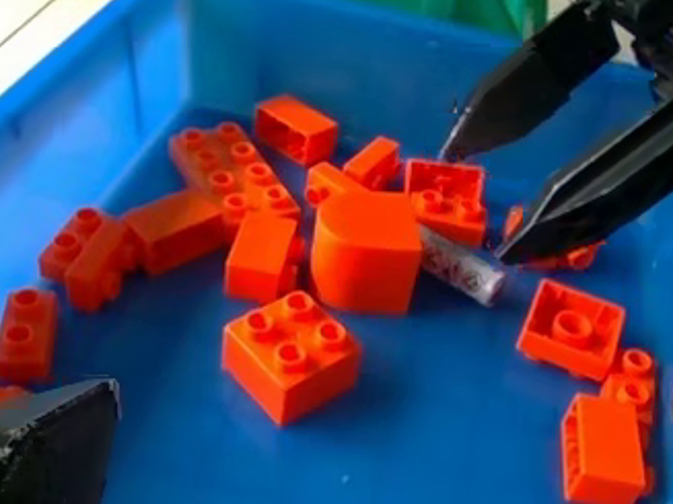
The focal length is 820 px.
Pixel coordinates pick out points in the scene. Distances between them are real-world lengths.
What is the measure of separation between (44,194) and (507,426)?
16.0 centimetres

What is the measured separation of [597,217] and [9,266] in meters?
0.180

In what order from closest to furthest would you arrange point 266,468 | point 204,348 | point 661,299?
point 266,468 → point 204,348 → point 661,299

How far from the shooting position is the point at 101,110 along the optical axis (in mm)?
289

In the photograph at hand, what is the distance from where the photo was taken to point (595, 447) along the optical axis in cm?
22.3

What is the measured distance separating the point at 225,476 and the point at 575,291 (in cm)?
13.4

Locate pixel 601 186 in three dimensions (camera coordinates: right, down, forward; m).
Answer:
(0.080, -0.019, 0.249)

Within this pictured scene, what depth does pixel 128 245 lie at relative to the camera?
265 millimetres

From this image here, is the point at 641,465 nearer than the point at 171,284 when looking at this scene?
Yes

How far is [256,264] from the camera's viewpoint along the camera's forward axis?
0.260 meters

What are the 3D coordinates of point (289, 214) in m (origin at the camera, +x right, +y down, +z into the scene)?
(-0.017, -0.013, 0.294)

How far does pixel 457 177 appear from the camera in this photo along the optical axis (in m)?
0.323

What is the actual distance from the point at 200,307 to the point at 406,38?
0.143 metres

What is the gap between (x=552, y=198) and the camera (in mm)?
257

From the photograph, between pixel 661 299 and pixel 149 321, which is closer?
pixel 149 321

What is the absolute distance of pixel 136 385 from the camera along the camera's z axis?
0.763 ft

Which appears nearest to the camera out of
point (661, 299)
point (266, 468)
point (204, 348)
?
point (266, 468)

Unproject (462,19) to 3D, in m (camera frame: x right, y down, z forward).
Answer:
(0.051, -0.094, 0.344)

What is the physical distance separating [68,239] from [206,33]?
0.125 m

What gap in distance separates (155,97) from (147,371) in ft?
0.453

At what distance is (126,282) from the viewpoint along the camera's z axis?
10.43 inches

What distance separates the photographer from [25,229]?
24.7 cm
